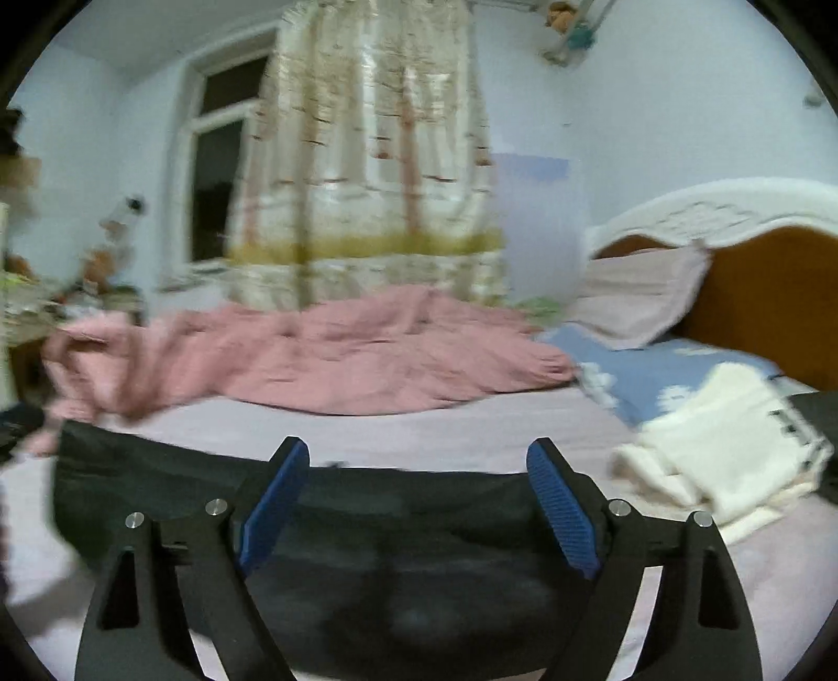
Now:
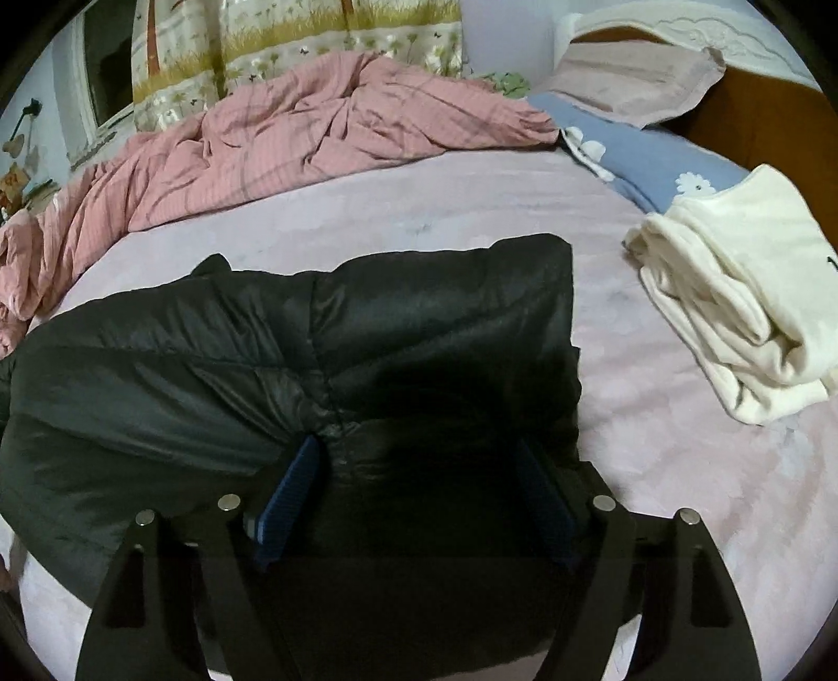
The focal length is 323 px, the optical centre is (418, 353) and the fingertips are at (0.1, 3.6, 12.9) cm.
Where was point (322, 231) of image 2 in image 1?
[398, 454]
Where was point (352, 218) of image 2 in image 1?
[421, 448]
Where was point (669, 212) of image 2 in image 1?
[637, 438]
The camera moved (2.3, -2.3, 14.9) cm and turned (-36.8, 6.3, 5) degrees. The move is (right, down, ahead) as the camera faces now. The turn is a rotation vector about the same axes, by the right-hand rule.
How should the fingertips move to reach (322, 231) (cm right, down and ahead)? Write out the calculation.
In image 1: (398, 454)
Lens distortion: too large to triangulate
Depth ≈ 29.9 cm
Right of the camera ≈ -9.6 cm
Down from the camera ≈ -12.3 cm
Offset = (right, down, depth) - fingertips = (-9.6, -12.3, 29.9) - (0.1, 3.6, 12.9) = (-9.7, -15.9, 17.0) cm
Between the fingers? no
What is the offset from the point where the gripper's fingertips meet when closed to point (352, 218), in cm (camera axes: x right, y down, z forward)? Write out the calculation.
In image 1: (421, 448)
Lens distortion: too large to triangulate
Depth ≈ 30.8 cm
Right of the camera ≈ -6.8 cm
Down from the camera ≈ -13.9 cm
Offset = (right, down, depth) - fingertips = (-6.8, -13.9, 30.8) - (0.1, 3.6, 12.9) = (-6.9, -17.5, 17.9) cm
Between the fingers? no
